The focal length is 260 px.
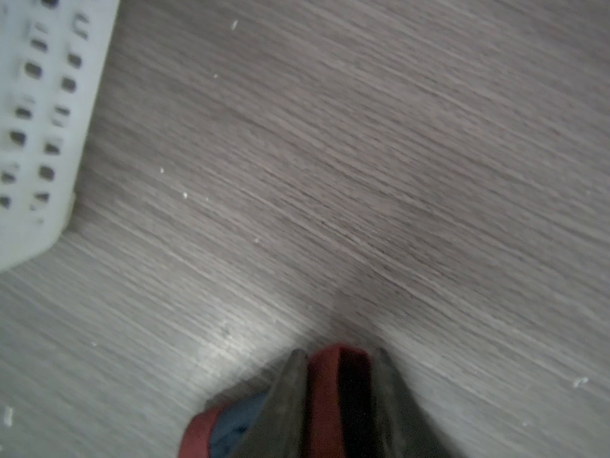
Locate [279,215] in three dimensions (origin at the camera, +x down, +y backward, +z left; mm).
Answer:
(-5, -111, 10)

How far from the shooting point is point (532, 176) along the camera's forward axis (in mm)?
92

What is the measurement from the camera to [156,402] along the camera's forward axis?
5.03 inches

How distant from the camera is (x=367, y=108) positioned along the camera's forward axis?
0.332ft

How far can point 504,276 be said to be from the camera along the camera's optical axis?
0.315ft

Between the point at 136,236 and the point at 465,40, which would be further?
the point at 136,236

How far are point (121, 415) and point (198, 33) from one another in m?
0.17

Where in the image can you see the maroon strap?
(328,388)

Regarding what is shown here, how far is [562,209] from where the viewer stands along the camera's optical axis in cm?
9.0

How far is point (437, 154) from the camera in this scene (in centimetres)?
9.7

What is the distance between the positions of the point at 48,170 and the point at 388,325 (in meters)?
0.15

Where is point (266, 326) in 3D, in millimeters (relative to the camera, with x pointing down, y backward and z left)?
(40, -116, 16)

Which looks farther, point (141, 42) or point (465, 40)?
point (141, 42)

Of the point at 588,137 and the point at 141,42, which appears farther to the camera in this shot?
the point at 141,42

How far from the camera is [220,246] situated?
0.381 feet

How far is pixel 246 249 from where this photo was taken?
11.4cm

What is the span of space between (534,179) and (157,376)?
0.18 meters

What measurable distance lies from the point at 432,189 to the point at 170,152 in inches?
4.41
